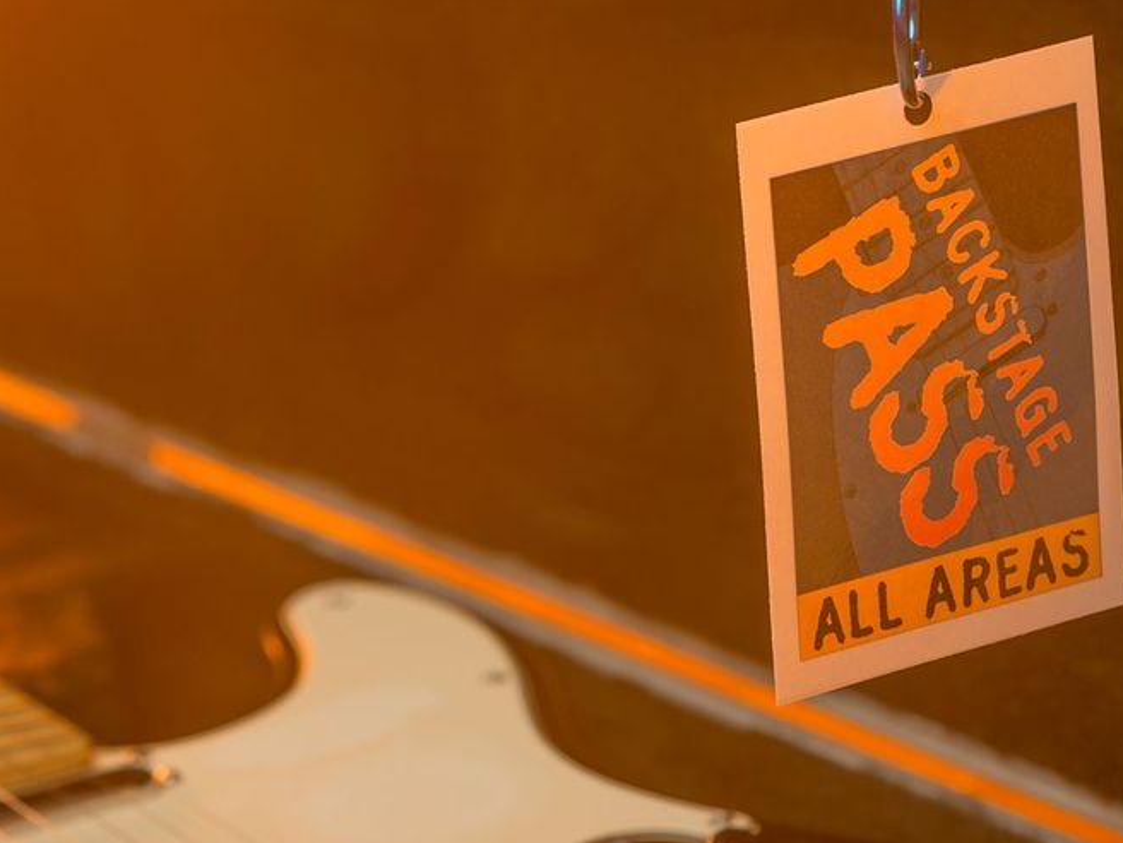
Depth to the hanging laminated card, please. Use centimeters. 58.9
How far is the hanging laminated card at column 935, row 365 from point column 853, row 509, in centimeters? 2.9
how far away is point column 1000, row 331 from point column 995, row 585
Use centimeters. 4.7
From the camera, how far is point column 995, row 585, in centimeters? 60.4
Tell me the distance from the viewpoint to point column 853, row 509. Use centimeters. 59.0
In this picture, how far from the camera is point column 1000, row 331, in centimeters? 59.2
